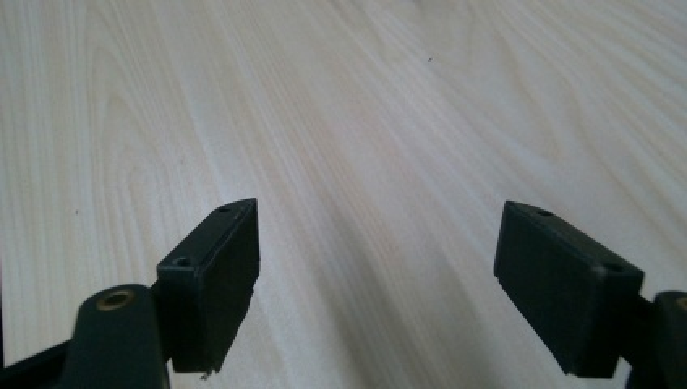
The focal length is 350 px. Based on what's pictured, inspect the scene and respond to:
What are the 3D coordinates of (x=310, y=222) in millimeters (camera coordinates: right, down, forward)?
(-14, 12, 149)

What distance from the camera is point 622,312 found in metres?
0.064

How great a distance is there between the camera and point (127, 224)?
16.2 centimetres

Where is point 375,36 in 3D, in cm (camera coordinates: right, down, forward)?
(1.6, -8.1, 17.9)

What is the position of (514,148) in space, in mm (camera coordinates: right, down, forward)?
(72, -19, 147)

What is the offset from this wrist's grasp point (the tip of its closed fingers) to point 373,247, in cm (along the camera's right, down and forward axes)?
(0.3, 1.5, 2.9)

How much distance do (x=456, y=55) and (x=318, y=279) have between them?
0.121 metres

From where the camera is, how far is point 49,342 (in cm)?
14.6

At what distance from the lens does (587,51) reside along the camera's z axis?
160mm

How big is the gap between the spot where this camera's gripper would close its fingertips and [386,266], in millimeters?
34

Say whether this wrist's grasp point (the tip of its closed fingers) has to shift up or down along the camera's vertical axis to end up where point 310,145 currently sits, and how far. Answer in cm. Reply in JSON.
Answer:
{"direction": "up", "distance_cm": 2.9}

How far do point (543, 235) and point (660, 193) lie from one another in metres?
0.094

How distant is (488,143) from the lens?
149 millimetres

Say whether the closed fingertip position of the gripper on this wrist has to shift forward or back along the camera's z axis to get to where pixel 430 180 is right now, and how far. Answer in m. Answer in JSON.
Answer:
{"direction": "forward", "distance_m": 0.034}

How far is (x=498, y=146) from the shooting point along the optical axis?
0.486 feet

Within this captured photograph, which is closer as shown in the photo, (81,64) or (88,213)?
(88,213)

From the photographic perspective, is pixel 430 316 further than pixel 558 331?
Yes

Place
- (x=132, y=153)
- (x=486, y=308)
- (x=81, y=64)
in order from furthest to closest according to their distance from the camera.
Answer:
1. (x=81, y=64)
2. (x=132, y=153)
3. (x=486, y=308)

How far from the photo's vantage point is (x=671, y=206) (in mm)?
130

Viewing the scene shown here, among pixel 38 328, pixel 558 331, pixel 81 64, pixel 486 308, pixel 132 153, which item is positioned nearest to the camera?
pixel 558 331

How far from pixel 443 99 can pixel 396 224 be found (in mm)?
62

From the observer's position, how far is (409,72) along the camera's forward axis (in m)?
0.168

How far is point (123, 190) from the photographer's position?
169mm

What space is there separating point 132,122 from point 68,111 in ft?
0.141

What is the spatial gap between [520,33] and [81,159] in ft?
0.748

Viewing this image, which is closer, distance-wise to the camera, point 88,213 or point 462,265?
point 462,265

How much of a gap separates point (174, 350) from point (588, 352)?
0.080 meters
